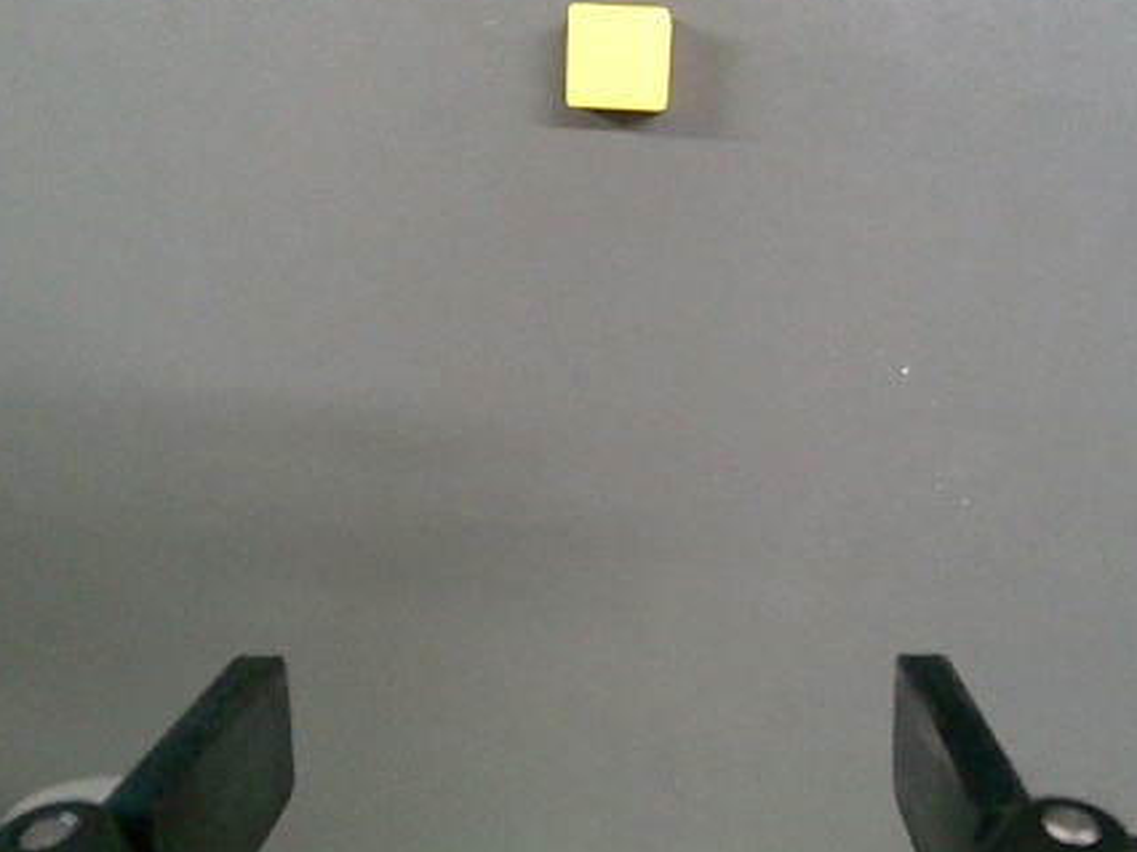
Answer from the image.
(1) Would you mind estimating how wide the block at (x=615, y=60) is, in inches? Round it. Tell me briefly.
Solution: I'd say 2 inches.
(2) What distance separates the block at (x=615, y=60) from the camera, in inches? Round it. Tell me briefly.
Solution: About 20 inches.
